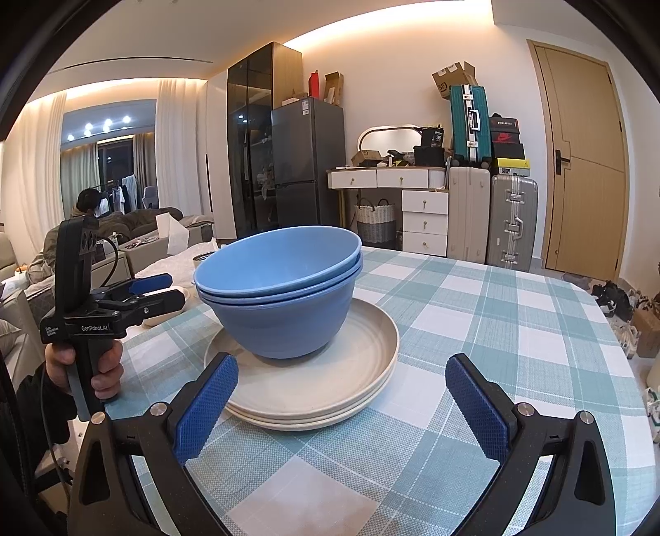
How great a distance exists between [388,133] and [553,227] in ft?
6.26

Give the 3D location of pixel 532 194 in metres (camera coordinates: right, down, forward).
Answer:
(1.414, -0.667, 1.397)

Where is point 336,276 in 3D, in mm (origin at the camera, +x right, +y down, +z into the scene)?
(-5, -7, 214)

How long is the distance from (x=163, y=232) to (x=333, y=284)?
139.0cm

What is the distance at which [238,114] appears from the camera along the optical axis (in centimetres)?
265.6

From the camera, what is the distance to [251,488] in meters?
0.14

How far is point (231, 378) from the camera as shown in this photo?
0.10m

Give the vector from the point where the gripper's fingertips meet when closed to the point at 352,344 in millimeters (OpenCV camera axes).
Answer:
(12, 38, 177)

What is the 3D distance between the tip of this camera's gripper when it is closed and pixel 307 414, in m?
0.08

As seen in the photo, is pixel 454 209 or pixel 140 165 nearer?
pixel 454 209

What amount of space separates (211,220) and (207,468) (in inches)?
81.56

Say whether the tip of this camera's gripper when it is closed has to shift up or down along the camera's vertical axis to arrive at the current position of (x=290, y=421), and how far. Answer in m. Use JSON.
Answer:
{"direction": "down", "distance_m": 0.072}

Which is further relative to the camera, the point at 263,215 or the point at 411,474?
the point at 263,215

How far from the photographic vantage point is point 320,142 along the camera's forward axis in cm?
223.9

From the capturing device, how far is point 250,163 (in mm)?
2856

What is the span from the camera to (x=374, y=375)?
240 mm

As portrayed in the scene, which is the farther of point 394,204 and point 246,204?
point 246,204

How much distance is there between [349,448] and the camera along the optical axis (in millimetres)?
186

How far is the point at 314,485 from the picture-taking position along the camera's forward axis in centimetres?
15.2

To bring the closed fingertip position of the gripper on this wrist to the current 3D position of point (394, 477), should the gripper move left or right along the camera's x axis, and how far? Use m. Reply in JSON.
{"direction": "right", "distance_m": 0.041}

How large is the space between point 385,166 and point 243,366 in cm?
216.6

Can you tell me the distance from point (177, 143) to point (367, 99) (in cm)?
283.5

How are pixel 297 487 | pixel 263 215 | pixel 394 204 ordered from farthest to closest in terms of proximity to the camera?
pixel 263 215 > pixel 394 204 > pixel 297 487

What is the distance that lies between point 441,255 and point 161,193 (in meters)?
3.78

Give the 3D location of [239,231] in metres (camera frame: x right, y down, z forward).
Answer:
(-1.464, -0.756, 3.368)

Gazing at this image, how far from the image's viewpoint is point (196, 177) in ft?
10.71

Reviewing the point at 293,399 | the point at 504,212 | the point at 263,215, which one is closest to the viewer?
the point at 293,399
